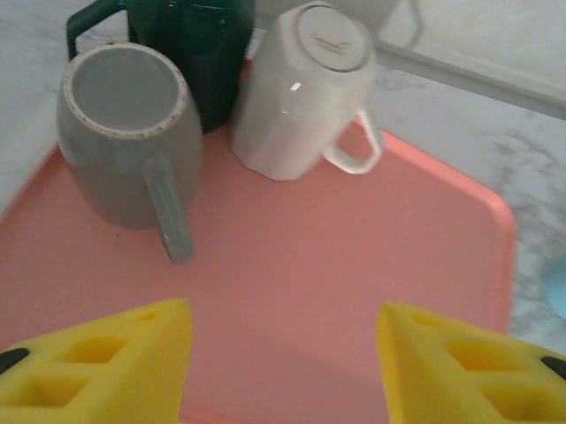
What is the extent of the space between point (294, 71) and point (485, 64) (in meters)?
0.338

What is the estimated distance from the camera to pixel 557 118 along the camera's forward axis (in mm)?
434

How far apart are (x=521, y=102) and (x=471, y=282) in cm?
27.3

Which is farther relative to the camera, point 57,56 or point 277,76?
point 57,56

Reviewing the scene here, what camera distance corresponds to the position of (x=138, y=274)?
0.229 m

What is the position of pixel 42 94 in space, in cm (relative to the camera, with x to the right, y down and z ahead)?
(-17.4, -8.5, 24.9)

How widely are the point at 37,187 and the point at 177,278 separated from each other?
0.353 feet

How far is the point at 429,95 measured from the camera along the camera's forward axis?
37.4cm

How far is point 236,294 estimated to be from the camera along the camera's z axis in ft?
0.804

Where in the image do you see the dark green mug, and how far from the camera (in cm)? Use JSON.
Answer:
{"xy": [190, 44], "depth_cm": 19.4}

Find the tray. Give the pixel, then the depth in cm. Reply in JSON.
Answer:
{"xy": [354, 291], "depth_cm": 27.3}

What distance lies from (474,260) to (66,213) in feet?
1.106

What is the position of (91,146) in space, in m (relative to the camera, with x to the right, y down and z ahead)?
(-0.085, -0.029, 0.154)

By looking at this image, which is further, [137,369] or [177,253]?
[177,253]

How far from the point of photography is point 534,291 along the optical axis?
335 millimetres

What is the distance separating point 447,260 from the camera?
31.0 cm

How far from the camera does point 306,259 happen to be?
0.885 ft

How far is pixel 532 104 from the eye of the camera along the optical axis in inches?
17.45

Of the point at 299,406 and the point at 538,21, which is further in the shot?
the point at 538,21
